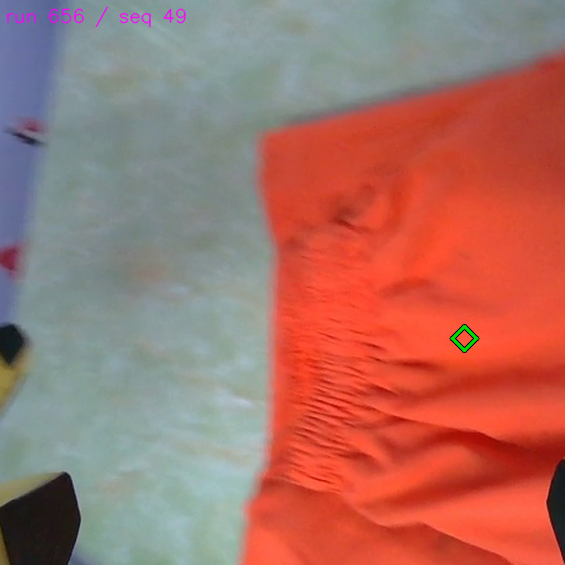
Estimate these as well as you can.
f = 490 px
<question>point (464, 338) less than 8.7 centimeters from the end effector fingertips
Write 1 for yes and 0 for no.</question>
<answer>0</answer>
